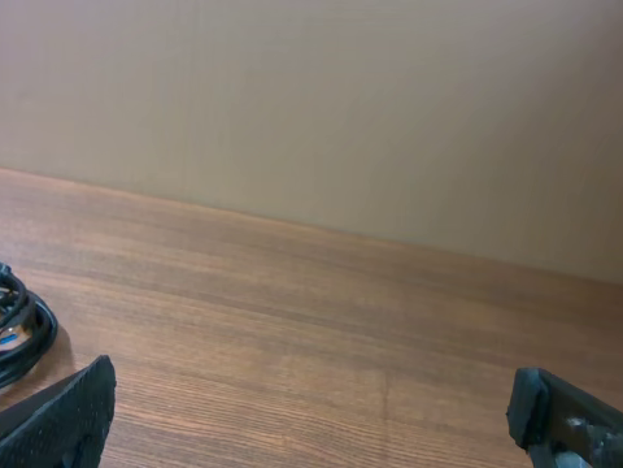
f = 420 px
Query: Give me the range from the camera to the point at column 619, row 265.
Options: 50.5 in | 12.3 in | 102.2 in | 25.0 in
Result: 25.0 in
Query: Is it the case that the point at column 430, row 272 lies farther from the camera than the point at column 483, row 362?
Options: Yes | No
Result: Yes
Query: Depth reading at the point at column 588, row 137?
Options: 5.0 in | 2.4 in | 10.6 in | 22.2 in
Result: 22.2 in
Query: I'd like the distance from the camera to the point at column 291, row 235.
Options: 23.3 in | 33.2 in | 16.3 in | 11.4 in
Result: 23.3 in
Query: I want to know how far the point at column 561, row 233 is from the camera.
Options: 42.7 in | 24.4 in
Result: 24.4 in
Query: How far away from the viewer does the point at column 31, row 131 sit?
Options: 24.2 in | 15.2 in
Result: 24.2 in
